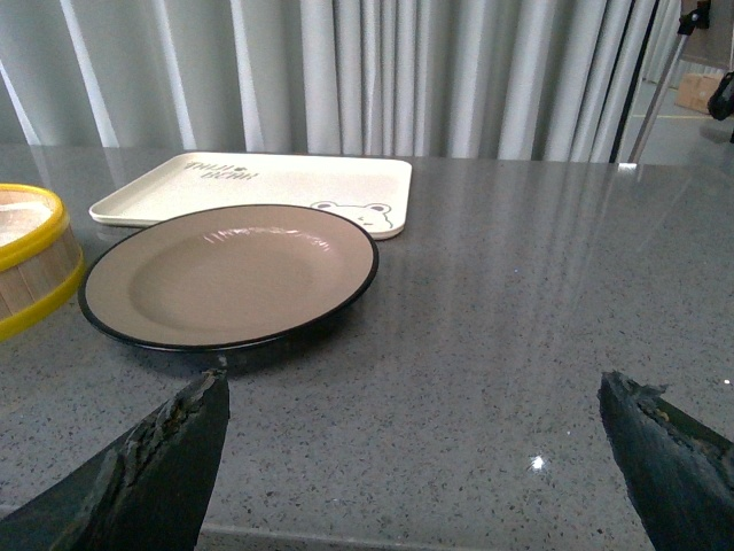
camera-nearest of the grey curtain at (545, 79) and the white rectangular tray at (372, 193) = white rectangular tray
